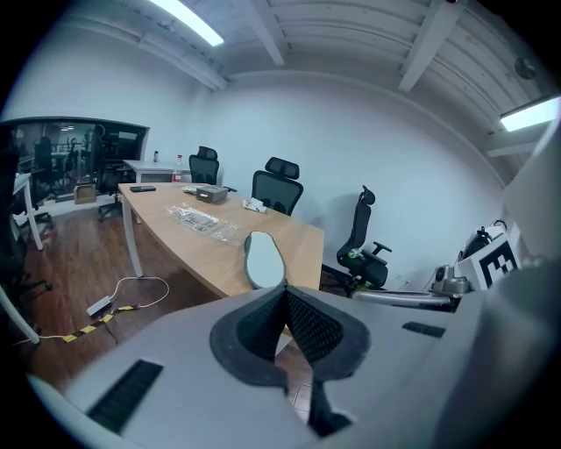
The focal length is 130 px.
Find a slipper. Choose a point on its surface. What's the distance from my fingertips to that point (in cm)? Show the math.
Where the fingertips would meet: pixel (291, 283), depth ≈ 11.0 cm
Slipper: pixel (261, 260), depth ≈ 34.2 cm
Forward = object depth - fingertip depth = 34.2 - 11.0 = 23.2 cm
Right of the fingertips ≈ -6.3 cm
Down from the fingertips ≈ 4.8 cm
Straight-line distance = √(forward² + right² + down²) = √(23.2² + (-6.3)² + 4.8²) = 24.5 cm
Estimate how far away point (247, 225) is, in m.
0.607
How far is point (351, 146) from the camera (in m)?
1.383
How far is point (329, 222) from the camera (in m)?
1.663
